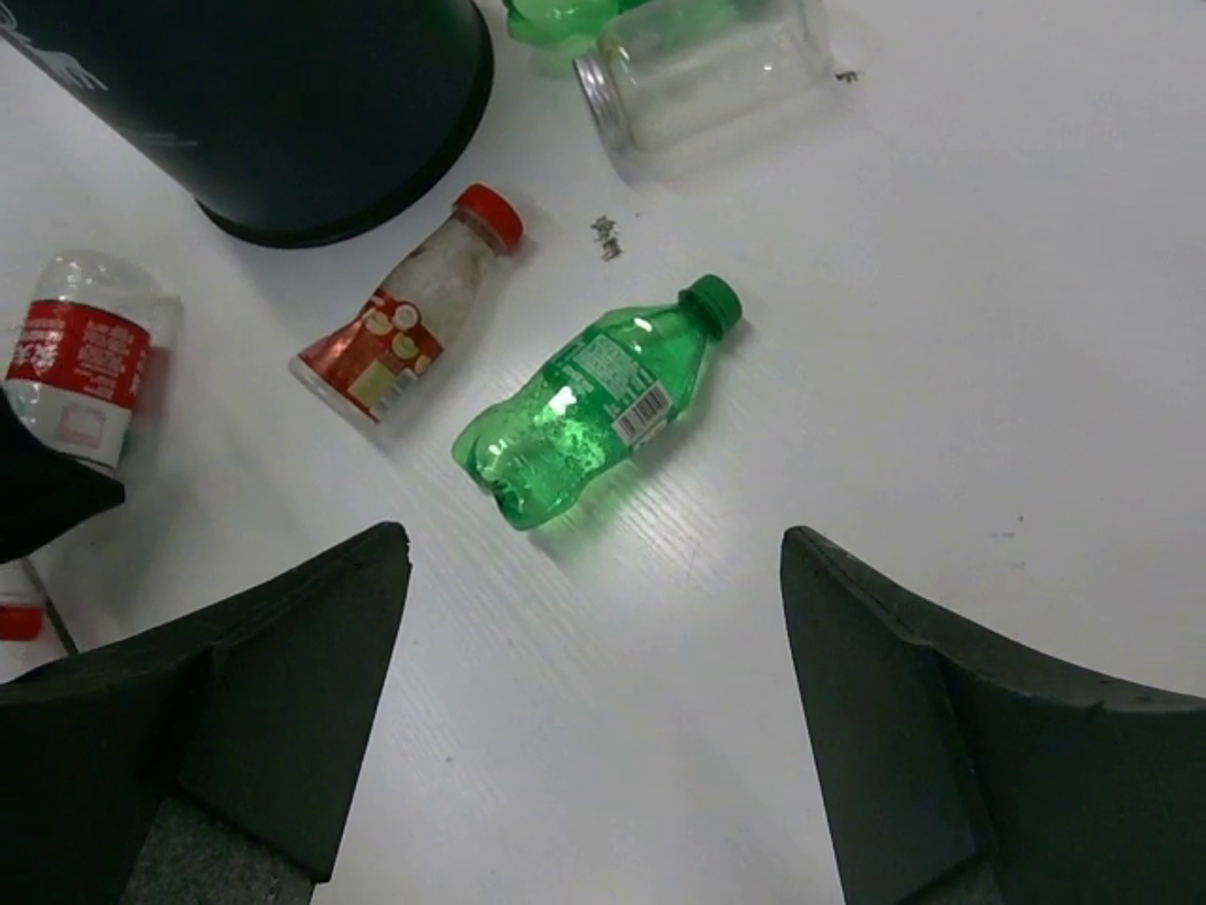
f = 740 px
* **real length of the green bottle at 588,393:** 0.15 m
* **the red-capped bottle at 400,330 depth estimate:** 0.38 m
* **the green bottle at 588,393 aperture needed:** 0.06 m
